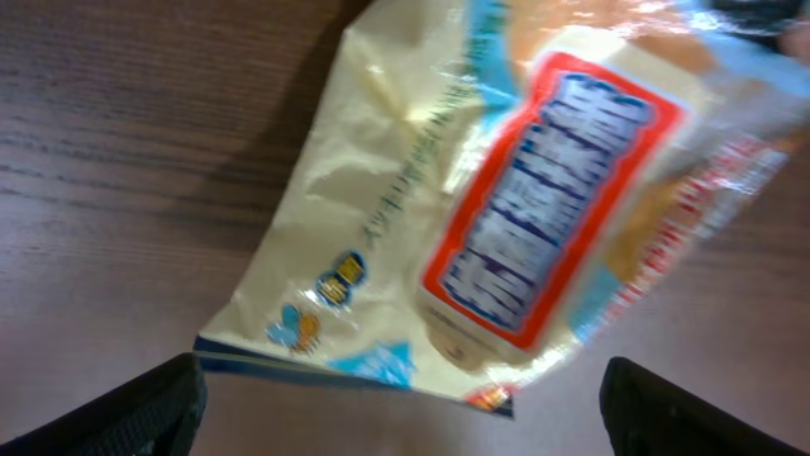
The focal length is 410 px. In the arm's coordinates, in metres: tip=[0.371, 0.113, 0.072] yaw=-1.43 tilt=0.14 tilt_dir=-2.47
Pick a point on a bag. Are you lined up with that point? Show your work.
Bag: pixel (549, 134)
Going straight down, the gripper lands at: (392, 273)
Offset right in the image ≈ 0.047 m
Offset up in the image ≈ 0.039 m
Image right, in the arm's axes = (cos(yaw), sin(yaw)) = (cos(-1.43), sin(-1.43)) = (0.140, -0.990)
Image up, in the arm's axes = (-sin(yaw), cos(yaw)) = (0.990, 0.140)
Move = offset right × image right + offset up × image up = 0.047 × (0.140, -0.990) + 0.039 × (0.990, 0.140) = (0.045, -0.041) m
New position = tip + move = (0.371, 0.113) + (0.045, -0.041) = (0.416, 0.072) m
Distance to move = √(0.045² + (-0.041)²) = 0.061 m
Lined up (within 0.02 m)? 0.061 ≥ 0.02, so no
